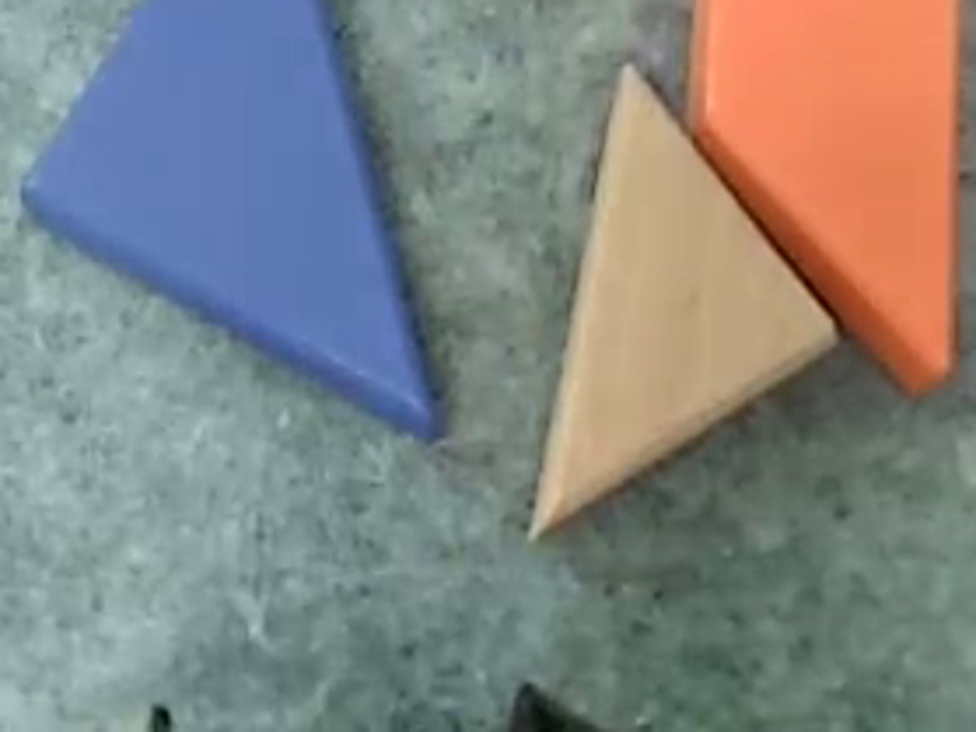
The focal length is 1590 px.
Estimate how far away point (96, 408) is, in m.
0.163
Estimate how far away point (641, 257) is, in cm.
15.7
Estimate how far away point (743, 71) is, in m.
0.161
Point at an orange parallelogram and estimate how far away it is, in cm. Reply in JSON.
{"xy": [834, 33], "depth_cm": 16.3}
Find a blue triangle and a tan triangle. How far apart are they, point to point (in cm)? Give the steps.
Blue triangle: at (236, 141), depth ≈ 16.1 cm
Tan triangle: at (669, 316), depth ≈ 15.6 cm
Offset in the image plane ≈ 4.7 cm
Depth offset = 16.1 - 15.6 = 0.5 cm
Straight-line distance = sqrt(offset in the image plane^2 + depth offset^2) = sqrt(4.7^2 + 0.5^2) = 4.7 cm
